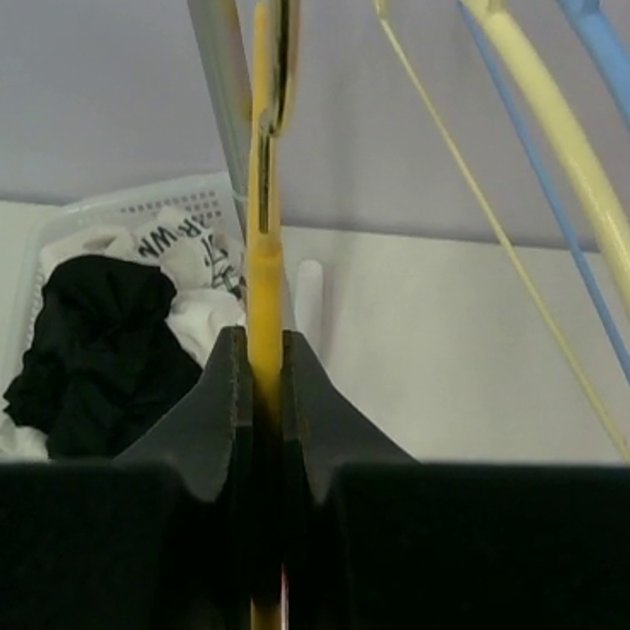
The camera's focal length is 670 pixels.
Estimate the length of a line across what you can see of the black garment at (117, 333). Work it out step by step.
Actual size ≈ 18.4 cm
Edge pixels: (25, 426), (170, 281)
Apparent size = sqrt((170 - 25)^2 + (426 - 281)^2) = 205 px
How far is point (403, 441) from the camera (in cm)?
63.6
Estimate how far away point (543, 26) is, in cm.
50.9
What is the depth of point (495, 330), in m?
0.684
